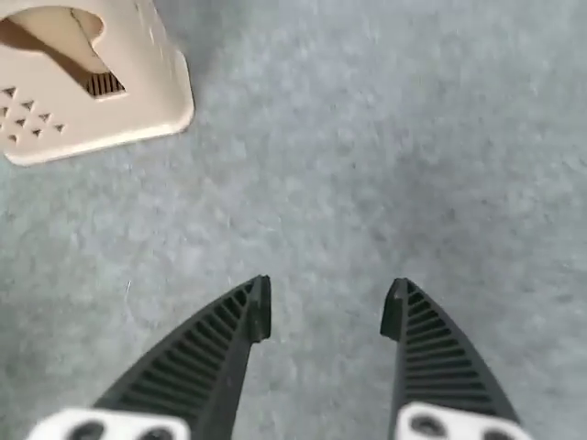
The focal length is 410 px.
### Need depth of pixel x=279, y=406 from the camera.
A: 26.2 centimeters
B: 15.2 centimeters
A

### Straight-line distance, pixel x=163, y=61 to pixel x=463, y=236?
A: 12.6 centimeters
B: 22.8 centimeters
C: 41.4 centimeters
B

### Could you estimate how far pixel x=349, y=162 is from the camera?
A: 16.6 centimeters
B: 29.9 centimeters
C: 53.8 centimeters
B

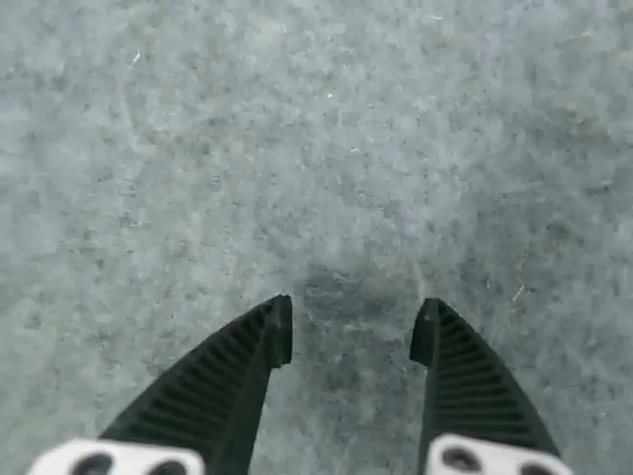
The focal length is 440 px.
### Need depth of pixel x=534, y=161 from the camera.
A: 14.7 centimeters
B: 28.9 centimeters
A

### Straight-line distance, pixel x=534, y=161 to pixel x=497, y=234?
A: 12.0 centimeters
B: 5.7 centimeters
C: 2.7 centimeters
C

### Could you estimate how far pixel x=471, y=135 is from the camera?
A: 14.9 centimeters
B: 10.4 centimeters
A

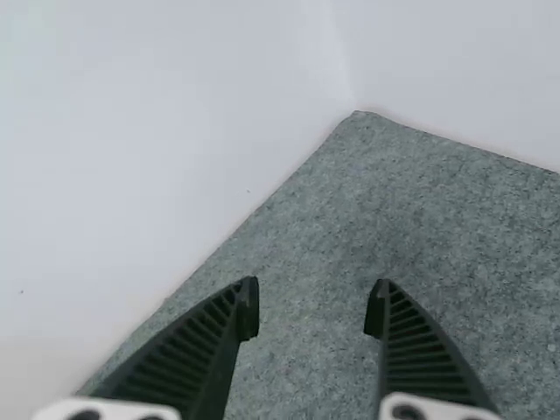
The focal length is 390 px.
### Need depth of pixel x=259, y=129 from the camera.
A: 44.2 centimeters
B: 86.4 centimeters
C: 22.6 centimeters
D: 168.8 centimeters
A

### Straight-line distance, pixel x=512, y=325 to pixel x=259, y=129?
A: 52.4 centimeters
B: 17.8 centimeters
C: 10.4 centimeters
D: 30.6 centimeters
D

### Could you estimate how far pixel x=413, y=346 is from the camera?
A: 17.3 centimeters
B: 9.3 centimeters
B

